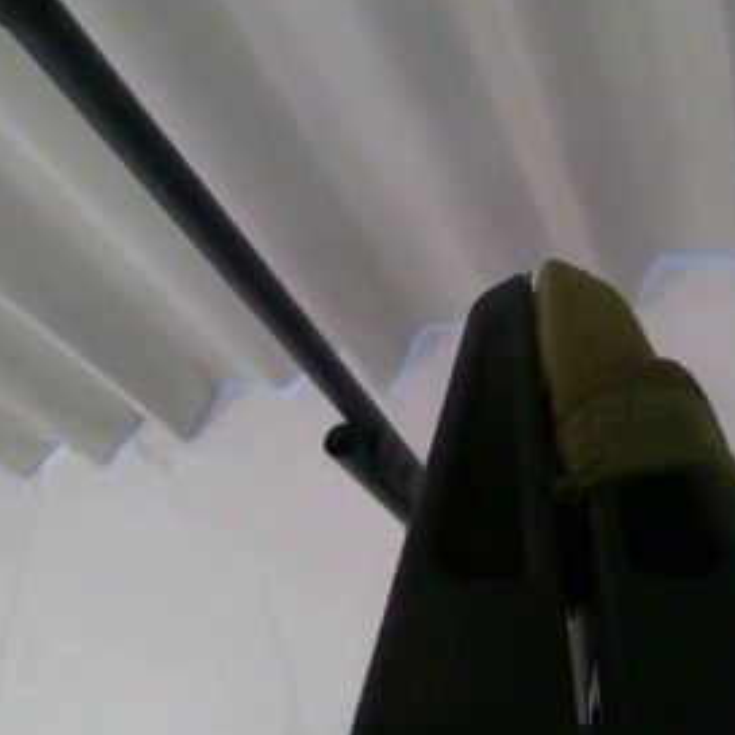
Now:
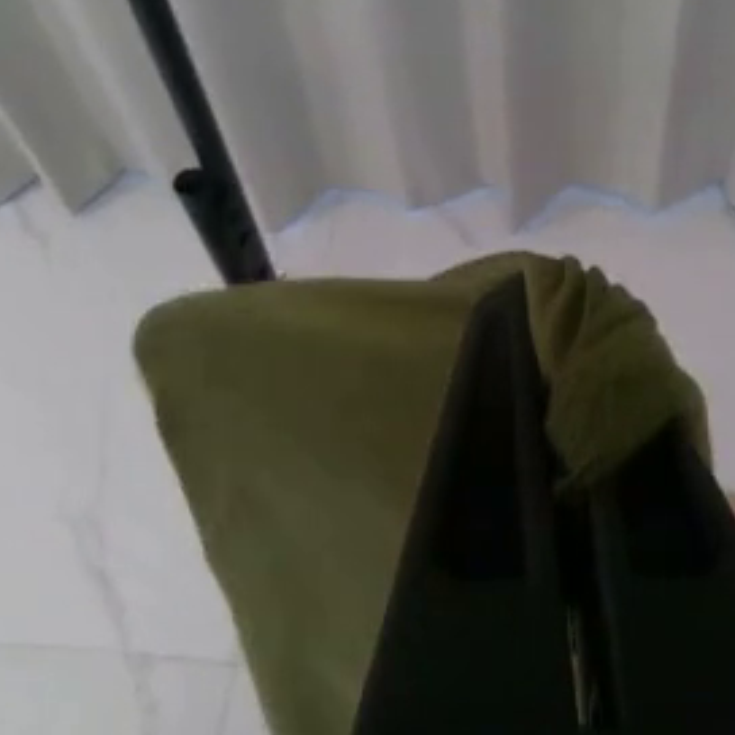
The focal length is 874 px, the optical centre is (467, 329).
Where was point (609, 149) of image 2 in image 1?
[691, 209]
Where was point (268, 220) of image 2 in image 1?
[373, 382]
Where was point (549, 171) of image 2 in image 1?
[637, 249]
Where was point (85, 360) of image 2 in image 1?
[240, 578]
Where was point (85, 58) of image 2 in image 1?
[158, 287]
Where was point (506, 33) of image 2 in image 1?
[561, 138]
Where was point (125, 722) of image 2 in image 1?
out of view
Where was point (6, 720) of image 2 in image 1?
out of view
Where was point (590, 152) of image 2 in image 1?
[672, 217]
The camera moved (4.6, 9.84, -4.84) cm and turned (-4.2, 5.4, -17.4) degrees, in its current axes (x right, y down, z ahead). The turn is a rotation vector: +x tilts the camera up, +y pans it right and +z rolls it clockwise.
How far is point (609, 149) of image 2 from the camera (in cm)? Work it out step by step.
Match in image 1: (691, 209)
Lens distortion: small
With the camera's turn undone = (691, 209) rotated by (4.2, -5.4, 17.4) degrees = (643, 207)
Shift in y = 207 - 149 = 58 px
Pixels from centre = 207 - 329 = -122 px
Depth = (focal length * move down - pixels from centre * move ahead) / shift = (874 * 9.84 - (-122) * (-4.84)) / 58 = (8600.16 - 590.48) / 58 = 8009.68 / 58 = 138.1 cm
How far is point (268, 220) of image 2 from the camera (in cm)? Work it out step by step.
Match in image 1: (373, 382)
Lens distortion: small
With the camera's turn undone = (373, 382) rotated by (4.2, -5.4, 17.4) degrees = (288, 276)
Shift in y = 276 - 220 = 56 px
Pixels from centre = 276 - 329 = -53 px
Depth = (focal length * move down - pixels from centre * move ahead) / shift = (874 * 9.84 - (-53) * (-4.84)) / 56 = (8600.16 - 256.52) / 56 = 8343.64 / 56 = 149.0 cm
